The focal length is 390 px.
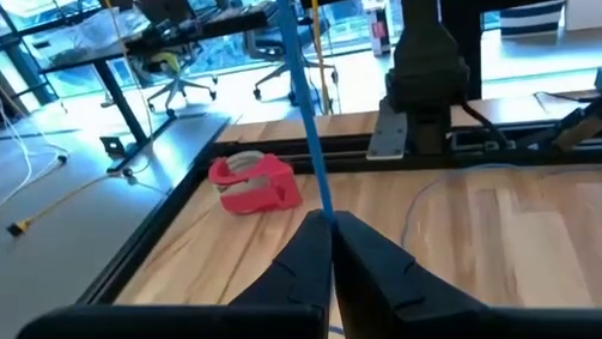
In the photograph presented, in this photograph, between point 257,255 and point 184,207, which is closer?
point 257,255

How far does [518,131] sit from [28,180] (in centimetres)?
309.8

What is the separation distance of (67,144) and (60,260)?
1.461 m

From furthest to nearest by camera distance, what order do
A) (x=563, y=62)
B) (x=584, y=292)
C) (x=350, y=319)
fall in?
(x=563, y=62)
(x=584, y=292)
(x=350, y=319)

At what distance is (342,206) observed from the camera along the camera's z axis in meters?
0.458

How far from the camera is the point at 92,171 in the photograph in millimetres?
2506

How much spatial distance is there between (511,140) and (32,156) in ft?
11.405

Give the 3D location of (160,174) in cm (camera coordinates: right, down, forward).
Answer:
(-83.8, 2.8, 228.5)

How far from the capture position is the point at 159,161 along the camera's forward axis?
7.917 feet

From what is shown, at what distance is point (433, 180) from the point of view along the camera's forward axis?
0.451 meters

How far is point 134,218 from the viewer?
1982 millimetres

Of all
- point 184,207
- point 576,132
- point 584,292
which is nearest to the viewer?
point 584,292

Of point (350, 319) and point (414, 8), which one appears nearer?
point (350, 319)

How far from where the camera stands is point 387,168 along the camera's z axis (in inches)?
19.34

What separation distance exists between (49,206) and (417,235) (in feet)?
8.262

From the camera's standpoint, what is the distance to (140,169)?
2.385 meters

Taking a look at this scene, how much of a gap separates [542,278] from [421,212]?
125mm

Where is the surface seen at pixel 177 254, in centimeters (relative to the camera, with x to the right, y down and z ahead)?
(-14.8, 10.2, 45.8)

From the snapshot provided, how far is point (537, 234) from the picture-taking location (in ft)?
1.174

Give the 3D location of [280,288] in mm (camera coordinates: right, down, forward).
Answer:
(-4, 20, 65)

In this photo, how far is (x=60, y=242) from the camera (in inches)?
77.91

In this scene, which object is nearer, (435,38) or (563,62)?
(435,38)

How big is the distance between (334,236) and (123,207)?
2.238m
